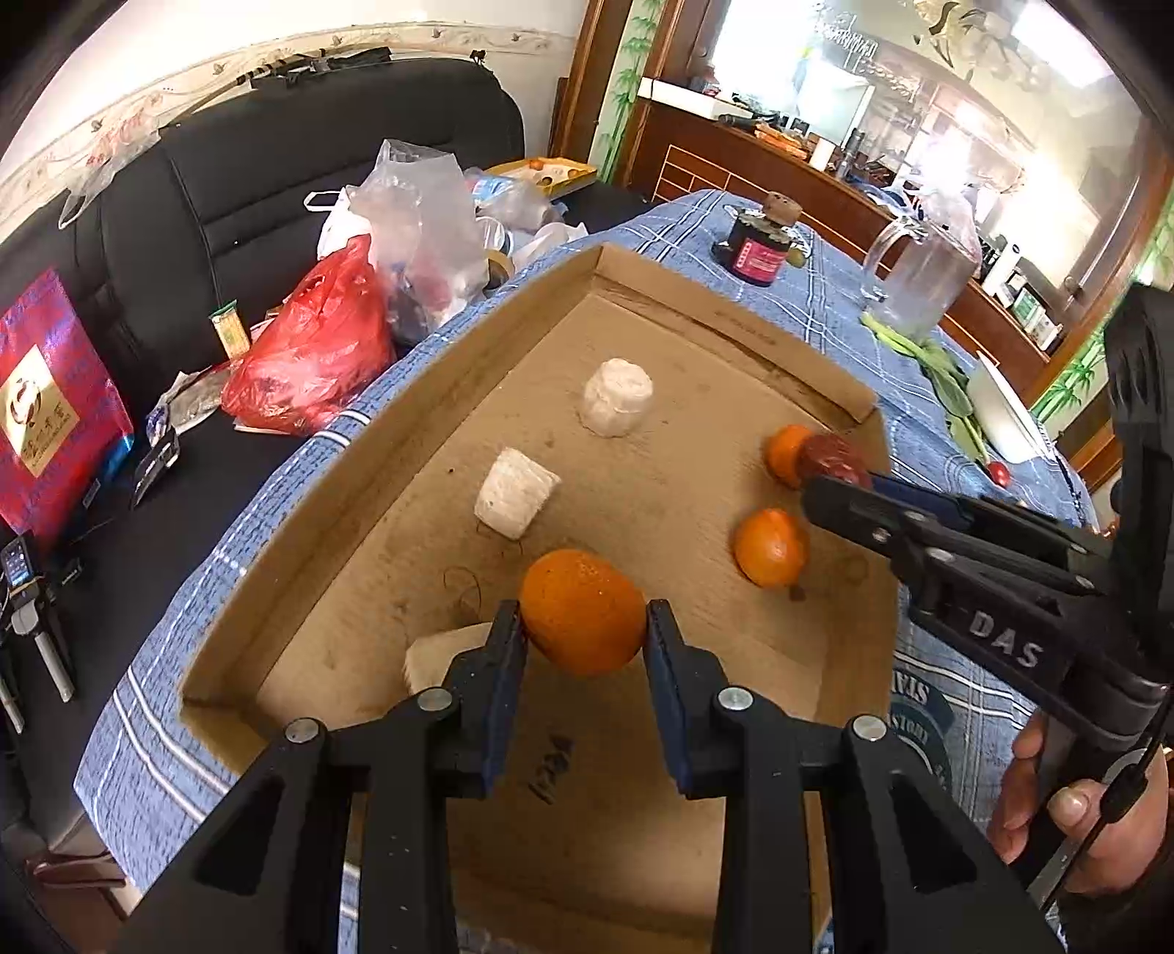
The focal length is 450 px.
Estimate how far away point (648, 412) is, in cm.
21.9
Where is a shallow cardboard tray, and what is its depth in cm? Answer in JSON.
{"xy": [704, 309], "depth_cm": 24.9}
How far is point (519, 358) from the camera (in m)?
0.216
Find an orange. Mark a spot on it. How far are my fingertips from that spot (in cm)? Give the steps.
Where the fingertips would meet: pixel (584, 611), depth ≈ 13.1 cm
Orange: pixel (582, 609), depth ≈ 10.6 cm
Ahead = object depth - fingertip depth = 10.6 - 13.1 = -2.5 cm
Right of the fingertips ≈ 0.0 cm
Down from the fingertips ≈ -0.7 cm
Total distance = √(ahead² + right² + down²) = √((-2.5)² + 0.0² + (-0.7)²) = 2.6 cm
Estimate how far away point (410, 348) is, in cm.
65.2
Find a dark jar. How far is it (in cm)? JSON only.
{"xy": [763, 249], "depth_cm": 33.6}
